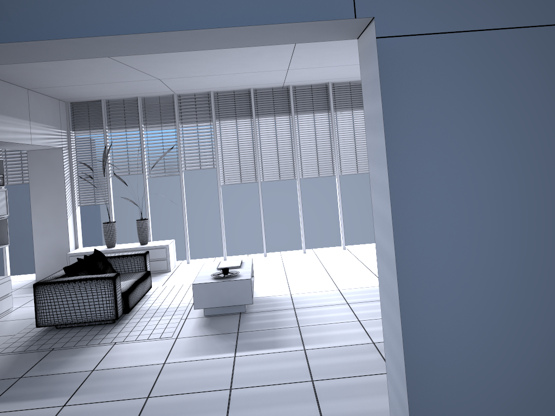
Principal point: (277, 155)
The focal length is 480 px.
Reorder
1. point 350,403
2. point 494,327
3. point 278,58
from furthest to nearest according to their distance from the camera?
point 278,58, point 350,403, point 494,327

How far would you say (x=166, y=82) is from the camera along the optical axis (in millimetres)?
7506

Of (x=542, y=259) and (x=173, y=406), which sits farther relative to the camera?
(x=173, y=406)

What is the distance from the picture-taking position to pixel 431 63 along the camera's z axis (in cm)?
248

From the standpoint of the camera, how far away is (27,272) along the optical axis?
1560 cm

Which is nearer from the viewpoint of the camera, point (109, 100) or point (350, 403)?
point (350, 403)

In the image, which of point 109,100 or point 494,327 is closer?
point 494,327

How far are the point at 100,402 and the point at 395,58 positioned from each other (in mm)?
3139

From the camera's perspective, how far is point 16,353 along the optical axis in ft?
15.2

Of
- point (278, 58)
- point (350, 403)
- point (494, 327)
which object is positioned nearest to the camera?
point (494, 327)

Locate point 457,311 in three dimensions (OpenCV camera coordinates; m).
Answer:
(0.92, 0.80, 2.45)

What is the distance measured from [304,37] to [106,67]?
4.54 metres

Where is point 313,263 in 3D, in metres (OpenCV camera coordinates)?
(0.58, 1.74, 7.66)

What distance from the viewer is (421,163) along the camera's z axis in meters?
2.46

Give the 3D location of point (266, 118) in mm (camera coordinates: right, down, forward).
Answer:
(-194, -661, 8762)

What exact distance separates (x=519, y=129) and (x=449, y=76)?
1.51ft

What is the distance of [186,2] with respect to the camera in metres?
2.44

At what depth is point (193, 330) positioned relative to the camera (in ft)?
16.0

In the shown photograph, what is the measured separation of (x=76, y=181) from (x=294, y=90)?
433cm

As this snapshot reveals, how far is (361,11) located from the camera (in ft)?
8.10

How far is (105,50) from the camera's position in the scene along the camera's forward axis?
228cm

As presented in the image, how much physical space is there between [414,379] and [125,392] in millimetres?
2272

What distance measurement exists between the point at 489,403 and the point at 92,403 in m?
2.67
